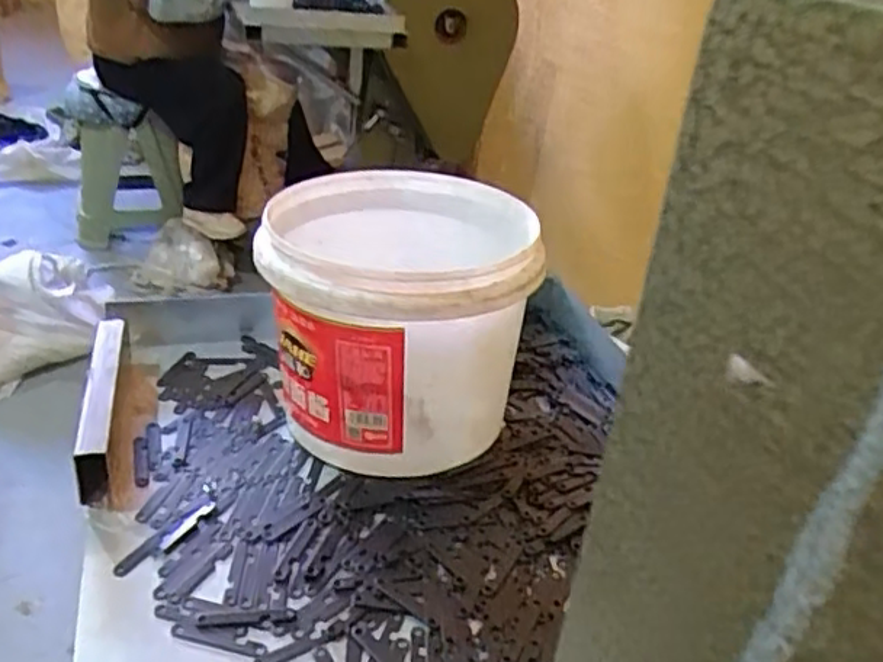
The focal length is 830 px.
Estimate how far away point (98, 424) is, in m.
0.559
